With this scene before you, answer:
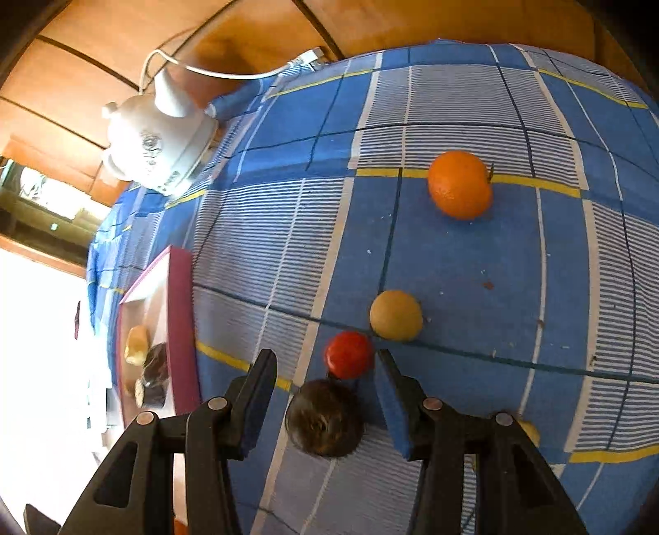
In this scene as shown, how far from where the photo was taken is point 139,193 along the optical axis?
1.752ft

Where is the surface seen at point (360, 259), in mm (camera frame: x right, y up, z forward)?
(22, 17, 155)

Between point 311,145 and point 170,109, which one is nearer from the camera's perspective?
point 311,145

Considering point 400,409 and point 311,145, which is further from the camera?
point 311,145

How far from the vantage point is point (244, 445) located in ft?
0.215

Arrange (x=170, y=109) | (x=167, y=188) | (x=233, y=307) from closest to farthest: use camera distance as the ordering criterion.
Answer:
(x=233, y=307) → (x=170, y=109) → (x=167, y=188)

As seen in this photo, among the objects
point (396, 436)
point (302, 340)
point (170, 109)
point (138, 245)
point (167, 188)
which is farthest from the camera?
point (138, 245)

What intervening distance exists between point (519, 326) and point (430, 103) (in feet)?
0.589

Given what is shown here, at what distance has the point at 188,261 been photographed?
0.772 feet

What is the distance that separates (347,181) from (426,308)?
106 mm

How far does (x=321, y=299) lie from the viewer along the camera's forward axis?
161 millimetres

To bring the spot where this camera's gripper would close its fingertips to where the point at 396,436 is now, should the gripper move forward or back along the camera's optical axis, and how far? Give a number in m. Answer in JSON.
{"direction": "back", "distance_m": 0.056}

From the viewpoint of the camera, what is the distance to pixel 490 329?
0.109 metres

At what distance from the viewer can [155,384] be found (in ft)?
0.628

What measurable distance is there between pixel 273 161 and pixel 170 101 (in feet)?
0.626

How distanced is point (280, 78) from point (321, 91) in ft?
0.436

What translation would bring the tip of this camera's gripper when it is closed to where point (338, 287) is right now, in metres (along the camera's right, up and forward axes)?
(0.008, 0.037, 0.028)

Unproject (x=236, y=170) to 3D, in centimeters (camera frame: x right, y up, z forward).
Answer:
(-9.5, 12.8, 24.3)

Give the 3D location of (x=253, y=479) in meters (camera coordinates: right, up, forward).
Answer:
(-0.053, -0.144, 0.145)

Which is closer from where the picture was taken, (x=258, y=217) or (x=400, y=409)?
(x=400, y=409)

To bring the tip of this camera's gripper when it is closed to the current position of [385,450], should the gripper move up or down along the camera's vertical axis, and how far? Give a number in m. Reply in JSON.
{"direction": "down", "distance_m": 0.054}

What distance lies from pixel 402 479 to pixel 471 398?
59mm

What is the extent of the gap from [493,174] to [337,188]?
11.1 cm

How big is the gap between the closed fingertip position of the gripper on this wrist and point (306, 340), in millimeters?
32

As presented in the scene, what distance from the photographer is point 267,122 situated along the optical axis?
0.807 ft

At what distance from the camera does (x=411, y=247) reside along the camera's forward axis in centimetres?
14.2

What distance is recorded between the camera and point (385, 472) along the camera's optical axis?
0.367 feet
